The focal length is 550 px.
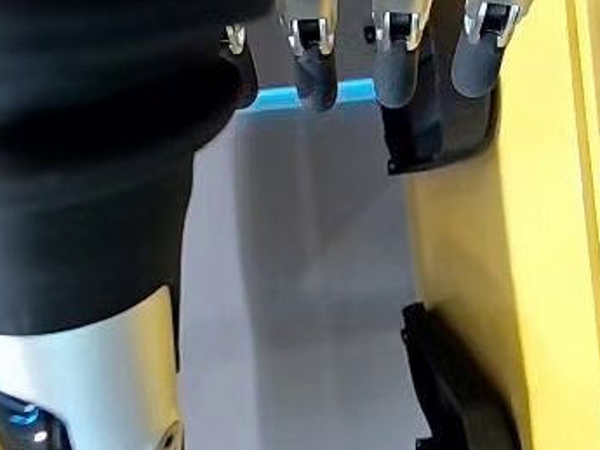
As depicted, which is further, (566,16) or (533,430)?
(533,430)

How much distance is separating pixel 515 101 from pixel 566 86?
0.168ft

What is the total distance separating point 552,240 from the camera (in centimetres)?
23.6

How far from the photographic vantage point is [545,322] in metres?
0.257

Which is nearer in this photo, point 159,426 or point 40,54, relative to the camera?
point 40,54

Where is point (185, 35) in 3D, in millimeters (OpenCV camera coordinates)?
(-11, -19, 56)

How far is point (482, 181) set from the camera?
1.059ft

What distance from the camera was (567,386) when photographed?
0.241m

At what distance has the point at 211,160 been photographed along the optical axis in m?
0.997

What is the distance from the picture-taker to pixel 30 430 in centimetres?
7.5

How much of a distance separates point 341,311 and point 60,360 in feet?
3.119

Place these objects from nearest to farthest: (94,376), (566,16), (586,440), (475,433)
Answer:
(94,376) → (566,16) → (586,440) → (475,433)

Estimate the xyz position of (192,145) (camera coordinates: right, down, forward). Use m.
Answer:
(-0.012, -0.009, 0.062)

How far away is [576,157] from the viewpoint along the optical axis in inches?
7.92

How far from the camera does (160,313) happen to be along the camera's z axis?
7.5 cm

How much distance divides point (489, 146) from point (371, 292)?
2.362ft

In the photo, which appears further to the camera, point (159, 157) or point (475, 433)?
point (475, 433)

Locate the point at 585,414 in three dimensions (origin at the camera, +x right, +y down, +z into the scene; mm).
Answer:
(122, 82, 228)

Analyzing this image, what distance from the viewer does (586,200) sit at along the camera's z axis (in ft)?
0.657

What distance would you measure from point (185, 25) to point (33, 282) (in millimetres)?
31

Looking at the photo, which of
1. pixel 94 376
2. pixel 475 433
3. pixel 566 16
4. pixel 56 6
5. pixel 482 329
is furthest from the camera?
pixel 482 329

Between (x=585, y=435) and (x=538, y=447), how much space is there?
6.8 centimetres
